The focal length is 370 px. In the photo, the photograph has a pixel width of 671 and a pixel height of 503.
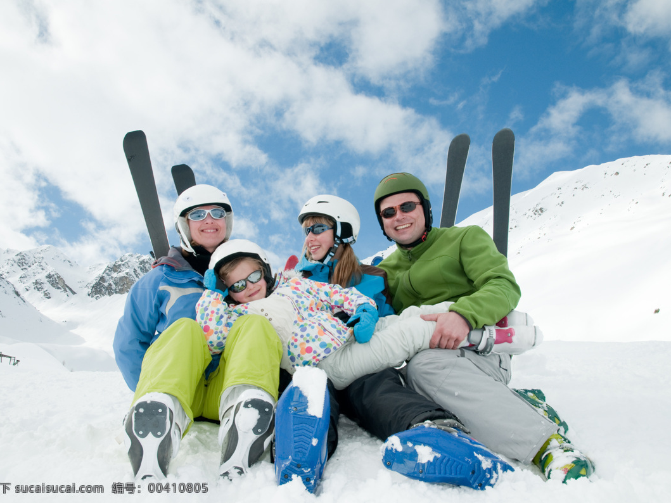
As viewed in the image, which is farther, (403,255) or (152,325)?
(403,255)

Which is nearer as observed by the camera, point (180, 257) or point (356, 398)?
point (356, 398)

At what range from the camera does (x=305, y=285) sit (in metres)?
2.59

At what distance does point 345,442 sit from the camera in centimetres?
196

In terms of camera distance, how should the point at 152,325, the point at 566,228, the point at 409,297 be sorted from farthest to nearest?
the point at 566,228 → the point at 409,297 → the point at 152,325

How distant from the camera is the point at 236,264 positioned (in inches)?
101

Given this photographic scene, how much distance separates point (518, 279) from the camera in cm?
1972

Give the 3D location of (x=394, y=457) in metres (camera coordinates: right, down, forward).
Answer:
(0.23, 0.79, 1.42)

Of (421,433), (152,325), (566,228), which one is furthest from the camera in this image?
(566,228)

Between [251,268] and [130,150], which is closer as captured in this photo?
[251,268]

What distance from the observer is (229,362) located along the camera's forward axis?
1775mm

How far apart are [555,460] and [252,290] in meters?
1.89

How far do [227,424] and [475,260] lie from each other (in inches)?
78.7

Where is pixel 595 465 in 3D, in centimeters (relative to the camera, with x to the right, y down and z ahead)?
(114, 94, 163)

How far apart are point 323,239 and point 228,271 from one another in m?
0.93

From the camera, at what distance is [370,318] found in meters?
2.28

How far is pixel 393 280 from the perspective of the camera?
3.27m

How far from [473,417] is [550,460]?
1.13 feet

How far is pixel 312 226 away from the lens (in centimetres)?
322

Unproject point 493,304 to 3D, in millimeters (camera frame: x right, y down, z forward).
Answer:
(987, 331, 2318)

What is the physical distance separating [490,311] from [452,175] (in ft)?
13.2

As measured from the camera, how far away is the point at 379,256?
3.67 m

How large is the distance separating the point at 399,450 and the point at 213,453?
939 mm
